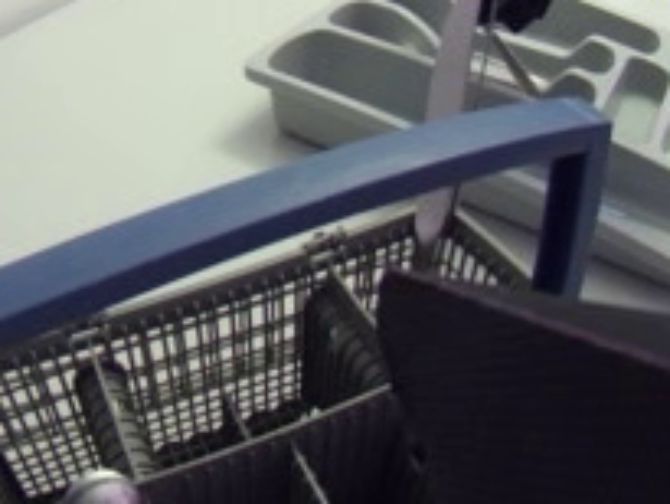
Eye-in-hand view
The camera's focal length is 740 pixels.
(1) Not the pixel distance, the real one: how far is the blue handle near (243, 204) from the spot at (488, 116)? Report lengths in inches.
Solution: 2.9
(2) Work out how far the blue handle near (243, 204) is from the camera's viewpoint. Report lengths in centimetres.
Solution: 16.3
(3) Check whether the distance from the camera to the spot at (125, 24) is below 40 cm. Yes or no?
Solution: no
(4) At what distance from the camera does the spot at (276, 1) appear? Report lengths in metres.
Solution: 0.730
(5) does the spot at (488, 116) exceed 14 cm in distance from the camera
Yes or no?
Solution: yes
